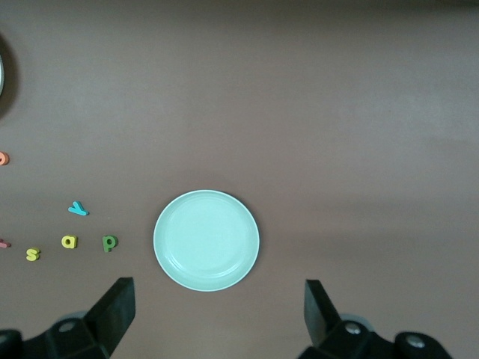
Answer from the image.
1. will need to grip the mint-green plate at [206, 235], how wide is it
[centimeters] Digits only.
19.9
